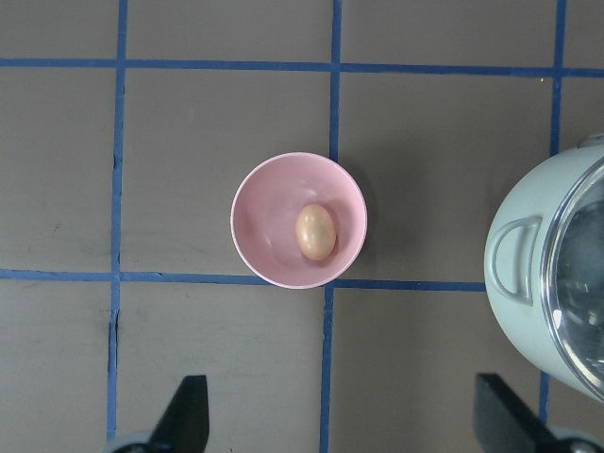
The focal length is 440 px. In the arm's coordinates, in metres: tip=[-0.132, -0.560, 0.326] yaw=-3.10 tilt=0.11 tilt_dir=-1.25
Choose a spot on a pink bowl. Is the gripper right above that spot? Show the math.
Pink bowl: at (290, 181)
Where the gripper would land: (326, 287)
Gap right in the picture ~ -0.038 m
Gap up in the picture ~ 0.109 m
Picture right, in the arm's axes = (cos(yaw), sin(yaw)) = (cos(-3.10), sin(-3.10)) = (-0.999, -0.042)
Picture up, in the arm's axes = (-sin(yaw), cos(yaw)) = (0.042, -0.999)
Move = gap right * picture right + gap up * picture up = -0.038 * (-0.999, -0.042) + 0.109 * (0.042, -0.999) = (0.043, -0.107) m
Goal = tip + move = (-0.132, -0.560) + (0.043, -0.107) = (-0.089, -0.667) m
Length of the move = sqrt(0.043**2 + (-0.107)**2) = 0.115 m
Lined up (within 0.02 m)? 0.115 >= 0.02, so no
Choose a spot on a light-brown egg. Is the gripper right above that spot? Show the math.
Light-brown egg: at (315, 228)
Where the gripper would land: (326, 287)
Gap right in the picture ~ -0.011 m
Gap up in the picture ~ 0.058 m
Picture right, in the arm's axes = (cos(yaw), sin(yaw)) = (cos(-3.10), sin(-3.10)) = (-0.999, -0.042)
Picture up, in the arm's axes = (-sin(yaw), cos(yaw)) = (0.042, -0.999)
Move = gap right * picture right + gap up * picture up = -0.011 * (-0.999, -0.042) + 0.058 * (0.042, -0.999) = (0.013, -0.057) m
Goal = tip + move = (-0.132, -0.560) + (0.013, -0.057) = (-0.119, -0.617) m
Length of the move = sqrt(0.013**2 + (-0.057)**2) = 0.058 m
Lined up (within 0.02 m)? 0.058 >= 0.02, so no
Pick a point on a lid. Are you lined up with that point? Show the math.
Lid: at (573, 249)
Where the gripper would land: (326, 287)
Gap right in the picture ~ 0.253 m
Gap up in the picture ~ 0.036 m
Picture right, in the arm's axes = (cos(yaw), sin(yaw)) = (cos(-3.10), sin(-3.10)) = (-0.999, -0.042)
Picture up, in the arm's axes = (-sin(yaw), cos(yaw)) = (0.042, -0.999)
Move = gap right * picture right + gap up * picture up = 0.253 * (-0.999, -0.042) + 0.036 * (0.042, -0.999) = (-0.251, -0.047) m
Goal = tip + move = (-0.132, -0.560) + (-0.251, -0.047) = (-0.383, -0.607) m
Length of the move = sqrt((-0.251)**2 + (-0.047)**2) = 0.255 m
Lined up (within 0.02 m)? 0.255 >= 0.02, so no
